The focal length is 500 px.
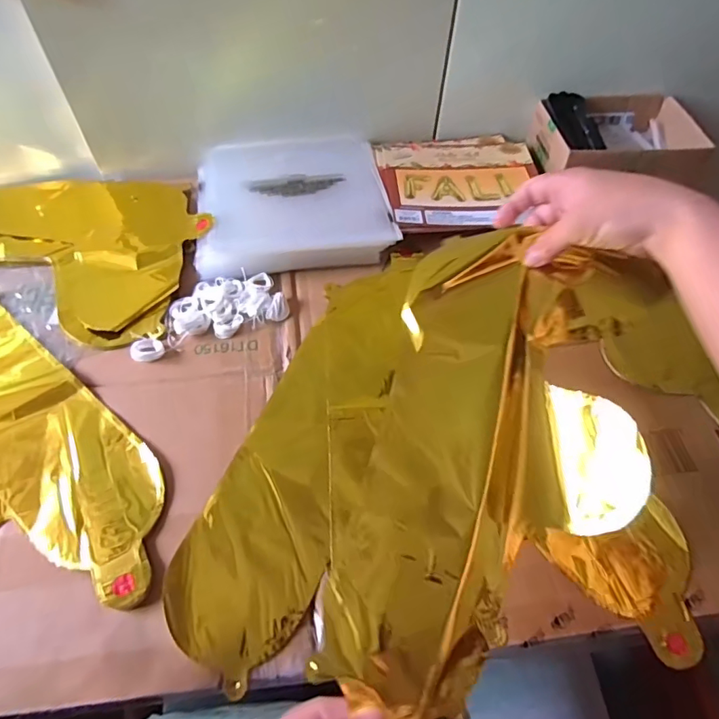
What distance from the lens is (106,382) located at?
48.3cm

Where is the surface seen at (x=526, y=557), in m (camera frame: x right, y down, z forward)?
(0.132, 0.157, 0.416)

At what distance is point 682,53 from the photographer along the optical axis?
2.262 feet

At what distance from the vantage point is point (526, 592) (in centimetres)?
40.5

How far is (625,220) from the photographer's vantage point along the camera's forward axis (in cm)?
35.2

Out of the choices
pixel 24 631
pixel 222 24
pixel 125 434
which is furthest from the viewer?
pixel 222 24

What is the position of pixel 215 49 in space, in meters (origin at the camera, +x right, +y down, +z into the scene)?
(-0.188, -0.406, 0.627)

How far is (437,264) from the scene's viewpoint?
42.9cm

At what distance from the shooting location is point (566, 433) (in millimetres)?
362

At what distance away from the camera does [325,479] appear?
0.440 metres

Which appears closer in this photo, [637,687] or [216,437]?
[216,437]

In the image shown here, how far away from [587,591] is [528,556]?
0.049 metres

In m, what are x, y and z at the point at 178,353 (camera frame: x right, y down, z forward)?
(-0.185, -0.008, 0.505)

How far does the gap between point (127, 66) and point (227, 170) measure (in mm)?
166

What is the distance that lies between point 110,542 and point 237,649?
0.425 ft

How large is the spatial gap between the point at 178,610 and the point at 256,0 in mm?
689

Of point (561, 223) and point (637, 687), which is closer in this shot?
point (561, 223)

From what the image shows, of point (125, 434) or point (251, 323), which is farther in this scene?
point (251, 323)

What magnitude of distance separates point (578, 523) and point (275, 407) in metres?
0.268

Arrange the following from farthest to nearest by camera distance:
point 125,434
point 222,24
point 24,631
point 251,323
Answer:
point 222,24, point 251,323, point 125,434, point 24,631

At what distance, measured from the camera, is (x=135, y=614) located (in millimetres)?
379

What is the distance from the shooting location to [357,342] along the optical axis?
51.4 centimetres

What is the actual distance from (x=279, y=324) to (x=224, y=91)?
35.8 centimetres
